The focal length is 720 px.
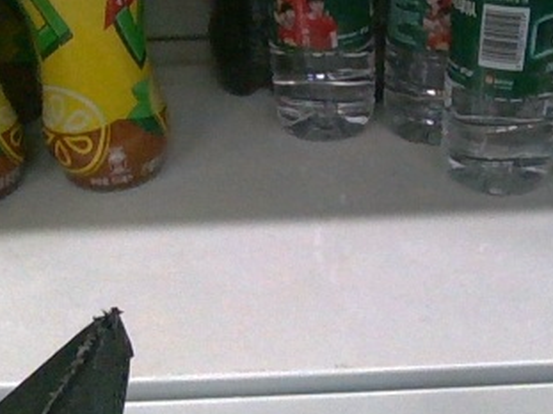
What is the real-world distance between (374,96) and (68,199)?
0.202 m

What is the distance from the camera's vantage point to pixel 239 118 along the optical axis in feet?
1.574

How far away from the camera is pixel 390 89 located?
0.436 meters

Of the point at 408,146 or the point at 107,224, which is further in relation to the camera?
the point at 408,146

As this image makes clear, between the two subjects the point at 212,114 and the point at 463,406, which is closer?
the point at 463,406

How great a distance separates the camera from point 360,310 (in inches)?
12.39

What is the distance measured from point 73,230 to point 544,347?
0.236 m

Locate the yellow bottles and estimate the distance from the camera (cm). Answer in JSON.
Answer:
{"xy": [73, 7], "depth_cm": 34.6}

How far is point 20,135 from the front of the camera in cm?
41.0

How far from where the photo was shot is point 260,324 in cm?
31.2

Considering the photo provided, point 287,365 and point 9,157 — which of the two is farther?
point 9,157

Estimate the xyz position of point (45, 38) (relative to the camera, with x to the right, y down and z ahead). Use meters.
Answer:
(-0.111, -0.082, 0.358)

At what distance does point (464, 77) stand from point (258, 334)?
0.542ft

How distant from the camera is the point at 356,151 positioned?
0.433 m

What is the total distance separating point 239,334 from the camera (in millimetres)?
308

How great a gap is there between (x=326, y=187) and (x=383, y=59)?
10.1 cm

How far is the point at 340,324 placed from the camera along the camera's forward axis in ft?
1.010

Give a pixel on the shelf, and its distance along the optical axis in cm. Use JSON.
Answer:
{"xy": [304, 276], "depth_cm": 33.8}

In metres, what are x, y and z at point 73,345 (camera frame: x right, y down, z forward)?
(-0.025, 0.017, 0.093)
